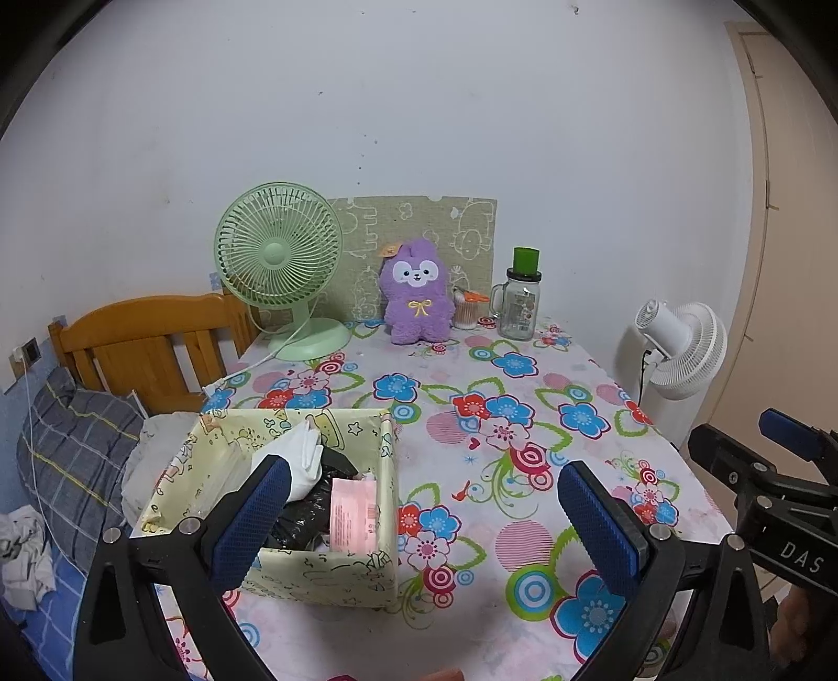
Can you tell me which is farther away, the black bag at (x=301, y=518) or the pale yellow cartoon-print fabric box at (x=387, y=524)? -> the black bag
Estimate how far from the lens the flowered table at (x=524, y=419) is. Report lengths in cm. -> 42.8cm
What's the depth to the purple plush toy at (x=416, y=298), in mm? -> 609mm
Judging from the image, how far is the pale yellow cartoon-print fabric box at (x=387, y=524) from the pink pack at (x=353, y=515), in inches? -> 2.4in
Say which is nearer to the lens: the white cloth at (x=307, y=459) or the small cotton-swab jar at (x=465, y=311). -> the white cloth
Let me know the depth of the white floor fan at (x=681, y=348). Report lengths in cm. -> 64.7cm
